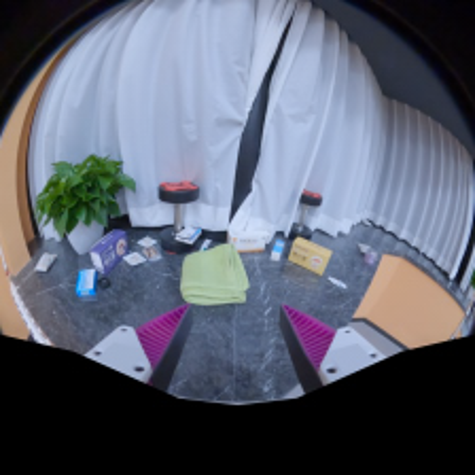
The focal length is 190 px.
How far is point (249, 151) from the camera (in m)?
0.69
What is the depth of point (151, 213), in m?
0.77
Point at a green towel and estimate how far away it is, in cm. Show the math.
Pixel: (217, 276)
Endpoints: (183, 274), (244, 274)
Size in pixels = 244 - 183 = 61 px
True size ~ 19.4 cm
Distance from the camera = focal length * true size / size in pixels = 190 * 19.4 / 61 = 60.4 cm
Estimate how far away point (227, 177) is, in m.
0.70
